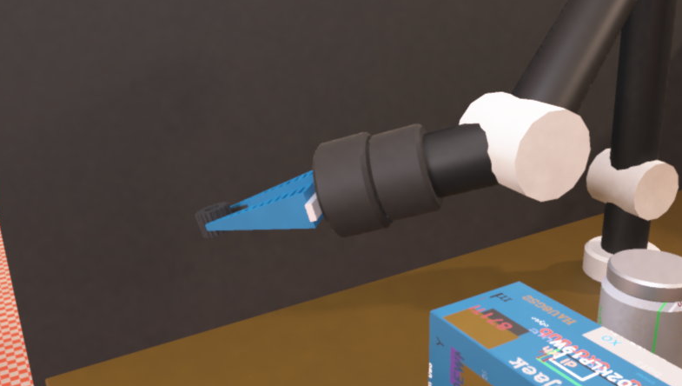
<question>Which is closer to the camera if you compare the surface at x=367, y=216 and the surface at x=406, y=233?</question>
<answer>the surface at x=367, y=216</answer>
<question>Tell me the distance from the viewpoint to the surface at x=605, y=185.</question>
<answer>Its depth is about 783 millimetres.</answer>
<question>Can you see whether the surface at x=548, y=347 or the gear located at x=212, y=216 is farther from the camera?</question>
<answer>The more distant is the gear located at x=212, y=216.</answer>
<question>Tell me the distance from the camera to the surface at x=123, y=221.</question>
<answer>749 millimetres.</answer>
